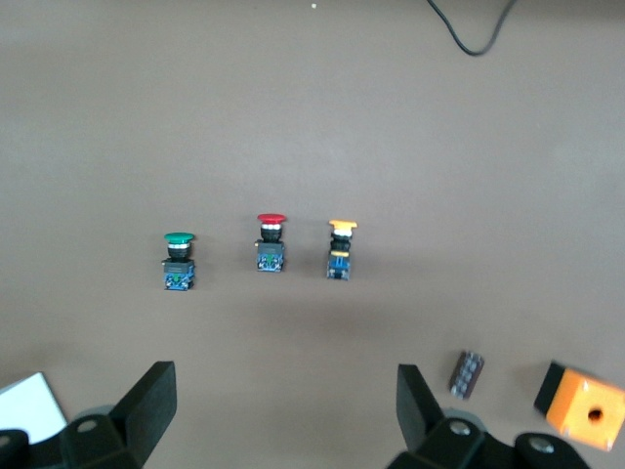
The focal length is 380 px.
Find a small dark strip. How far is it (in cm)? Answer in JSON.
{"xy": [468, 374], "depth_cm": 53.0}
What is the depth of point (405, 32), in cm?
51.4
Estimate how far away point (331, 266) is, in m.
0.52
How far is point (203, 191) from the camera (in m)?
0.54
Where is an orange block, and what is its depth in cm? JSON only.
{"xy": [580, 406], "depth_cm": 49.7}
